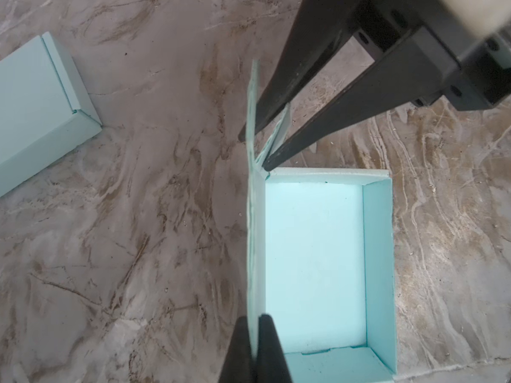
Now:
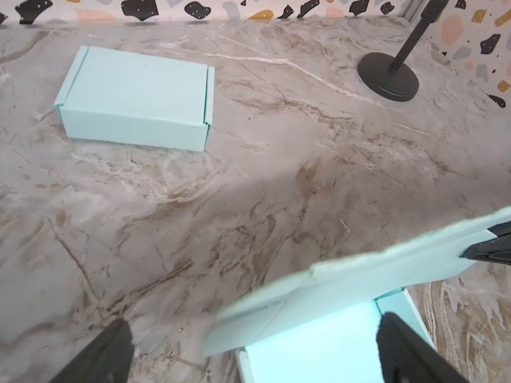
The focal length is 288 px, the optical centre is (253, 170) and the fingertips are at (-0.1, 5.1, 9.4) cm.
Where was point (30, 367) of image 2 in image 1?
[87, 367]
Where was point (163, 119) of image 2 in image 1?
[38, 138]
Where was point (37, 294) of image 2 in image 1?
[59, 326]
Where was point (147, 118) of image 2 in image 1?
[25, 148]
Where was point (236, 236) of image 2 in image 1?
[172, 189]
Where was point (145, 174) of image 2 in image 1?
[70, 187]
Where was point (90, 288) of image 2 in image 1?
[89, 301]
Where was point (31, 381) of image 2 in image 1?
[94, 374]
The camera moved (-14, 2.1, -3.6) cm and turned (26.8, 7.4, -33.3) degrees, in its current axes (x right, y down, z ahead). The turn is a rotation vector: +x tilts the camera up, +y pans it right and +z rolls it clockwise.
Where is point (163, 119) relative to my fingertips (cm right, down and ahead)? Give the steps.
Match in image 1: (38, 138)
Lens distortion: small
Without the rotation = (38, 138) rotated by (-26.8, -7.4, 33.3) degrees = (6, 137)
Disparity in x = 6 - 163 = -157 px
Pixels from centre = 6 - 253 = -247 px
Depth = (focal length · move right - pixels from centre · move ahead) / disparity = (288 · (-14) - (-247) · (-3.6)) / (-157) = (-4032 - 889.2) / (-157) = -4921.2 / (-157) = 31.3 cm
Right of the camera ≈ -9.7 cm
Down from the camera ≈ -5.2 cm
From the fingertips = (right, down, depth) - fingertips = (-9.7, -5.2, 31.3) - (-0.1, 5.1, 9.4) = (-9.6, -10.3, 21.9) cm
If I closed now, would that point be between the fingertips? no
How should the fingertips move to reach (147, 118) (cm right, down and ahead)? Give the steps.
Match in image 1: (25, 148)
Lens distortion: small
Without the rotation = (25, 148) rotated by (-26.8, -7.4, 33.3) degrees = (-15, 137)
Disparity in x = -15 - 147 = -162 px
Pixels from centre = -15 - 253 = -268 px
Depth = (focal length · move right - pixels from centre · move ahead) / disparity = (288 · (-14) - (-268) · (-3.6)) / (-162) = (-4032 - 964.8) / (-162) = -4996.8 / (-162) = 30.8 cm
Right of the camera ≈ -11.3 cm
Down from the camera ≈ -5.2 cm
From the fingertips = (right, down, depth) - fingertips = (-11.3, -5.2, 30.8) - (-0.1, 5.1, 9.4) = (-11.2, -10.3, 21.4) cm
If I closed now, would that point be between the fingertips? no
